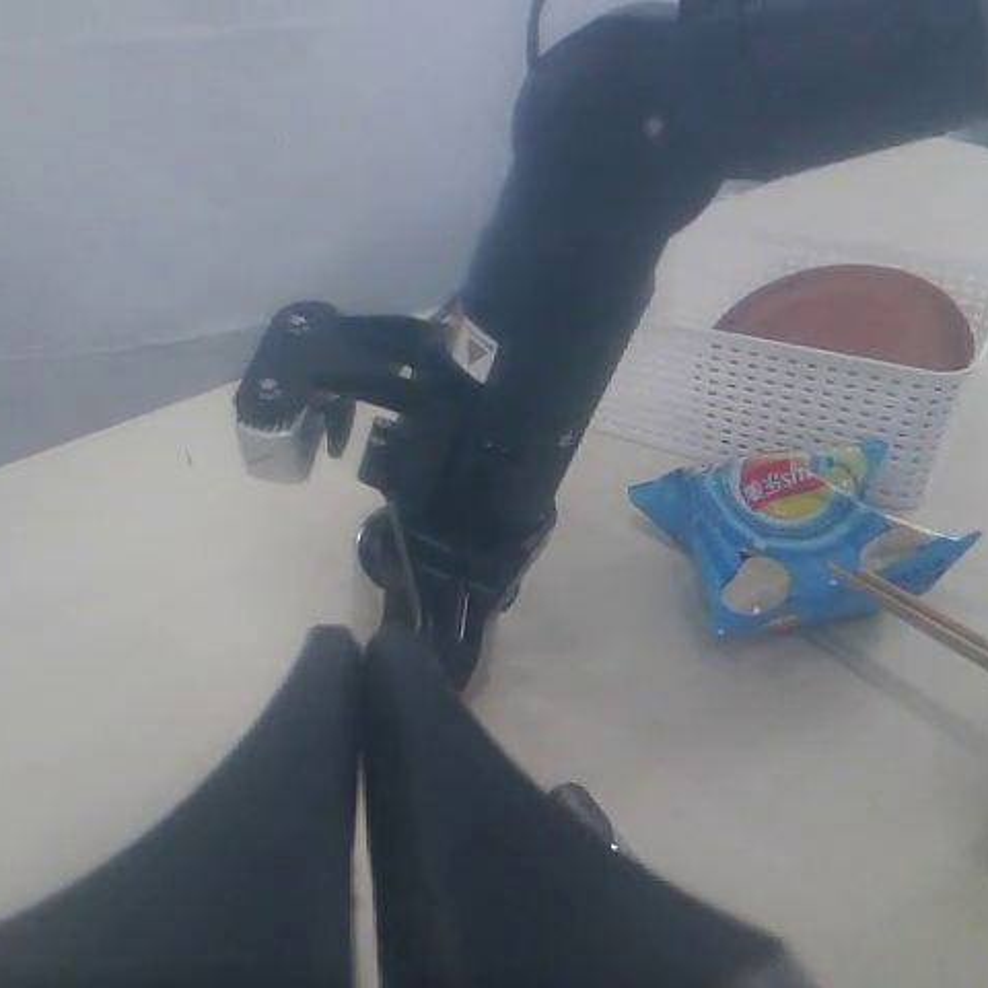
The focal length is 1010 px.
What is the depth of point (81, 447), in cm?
69.4
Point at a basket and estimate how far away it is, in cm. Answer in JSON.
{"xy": [698, 392], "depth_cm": 57.9}
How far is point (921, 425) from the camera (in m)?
0.535
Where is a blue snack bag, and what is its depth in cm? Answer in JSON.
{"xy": [764, 523], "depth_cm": 48.3}
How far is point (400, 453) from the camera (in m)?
0.413
